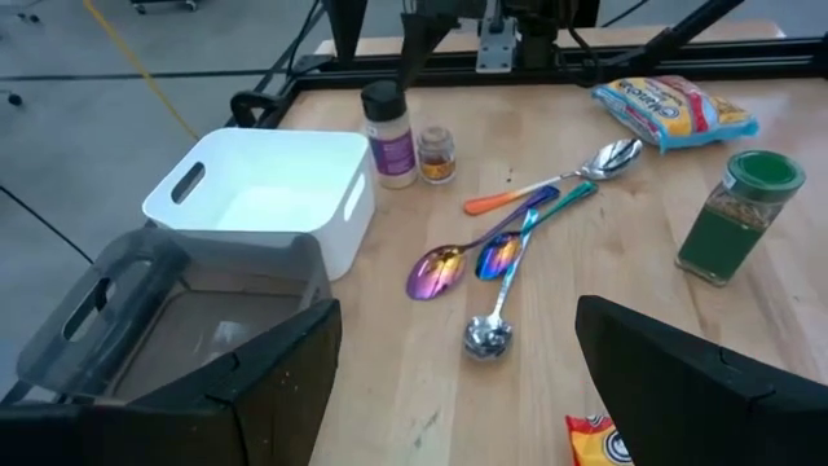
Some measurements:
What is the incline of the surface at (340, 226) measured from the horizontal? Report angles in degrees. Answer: 85
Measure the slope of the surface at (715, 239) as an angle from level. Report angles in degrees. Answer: 90
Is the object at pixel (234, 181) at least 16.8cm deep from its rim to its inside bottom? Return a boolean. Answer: False
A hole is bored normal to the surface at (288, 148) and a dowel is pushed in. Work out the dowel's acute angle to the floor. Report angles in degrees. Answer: 1
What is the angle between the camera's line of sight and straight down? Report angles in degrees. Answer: 43
